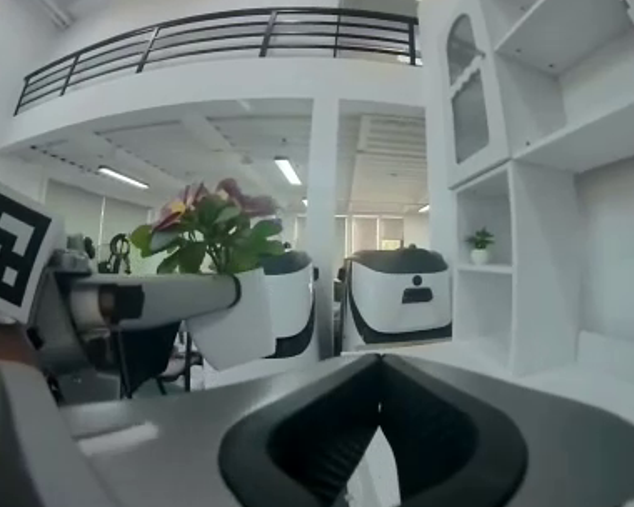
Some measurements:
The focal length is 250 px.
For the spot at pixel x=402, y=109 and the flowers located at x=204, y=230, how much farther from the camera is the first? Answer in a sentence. That's about 168 cm.
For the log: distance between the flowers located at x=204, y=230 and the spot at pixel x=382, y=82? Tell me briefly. Approximately 225 cm.
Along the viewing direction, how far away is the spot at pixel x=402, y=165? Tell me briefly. Depth: 338 cm.
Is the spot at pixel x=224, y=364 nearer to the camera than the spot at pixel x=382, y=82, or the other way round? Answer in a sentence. The nearer one is the spot at pixel x=224, y=364.
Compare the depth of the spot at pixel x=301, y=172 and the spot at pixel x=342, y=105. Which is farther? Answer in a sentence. The spot at pixel x=301, y=172 is the more distant one.
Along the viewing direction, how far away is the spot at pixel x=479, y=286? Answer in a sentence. The depth is 67 cm.
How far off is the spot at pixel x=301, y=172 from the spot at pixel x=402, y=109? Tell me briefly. Estimated: 215 cm.
